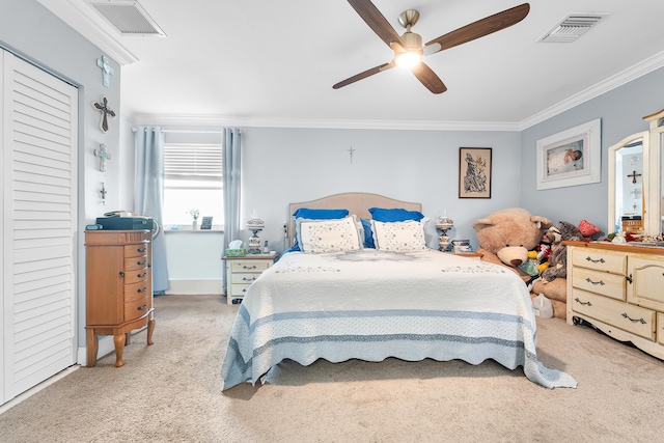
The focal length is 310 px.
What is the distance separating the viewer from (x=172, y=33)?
2357 mm

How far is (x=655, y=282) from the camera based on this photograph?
2305 millimetres

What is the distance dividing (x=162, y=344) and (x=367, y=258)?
189 centimetres

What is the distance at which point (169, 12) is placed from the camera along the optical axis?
2121 mm

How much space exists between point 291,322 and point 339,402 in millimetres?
546

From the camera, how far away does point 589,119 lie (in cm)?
342

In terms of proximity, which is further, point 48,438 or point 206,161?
point 206,161

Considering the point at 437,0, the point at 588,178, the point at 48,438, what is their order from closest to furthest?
the point at 48,438
the point at 437,0
the point at 588,178

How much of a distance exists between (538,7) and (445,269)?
1869 mm

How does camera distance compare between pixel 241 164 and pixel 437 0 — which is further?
pixel 241 164

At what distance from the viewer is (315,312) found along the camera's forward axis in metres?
2.03

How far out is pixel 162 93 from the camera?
137 inches

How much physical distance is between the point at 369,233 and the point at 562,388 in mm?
2275

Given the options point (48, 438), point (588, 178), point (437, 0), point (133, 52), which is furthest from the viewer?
point (588, 178)

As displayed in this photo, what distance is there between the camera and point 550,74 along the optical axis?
9.86ft

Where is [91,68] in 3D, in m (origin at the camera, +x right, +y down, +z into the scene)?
(-1.81, -1.15, 2.32)

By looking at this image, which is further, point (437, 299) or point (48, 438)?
point (437, 299)

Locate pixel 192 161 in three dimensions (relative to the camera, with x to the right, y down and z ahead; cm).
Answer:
(-200, -86, 441)

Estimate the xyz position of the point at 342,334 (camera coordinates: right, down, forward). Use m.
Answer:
(0.07, 0.75, 2.04)

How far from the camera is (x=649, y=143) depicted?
275cm

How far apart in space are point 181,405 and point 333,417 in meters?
0.87

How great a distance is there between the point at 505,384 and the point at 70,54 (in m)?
3.63

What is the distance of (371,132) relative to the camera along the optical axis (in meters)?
4.46
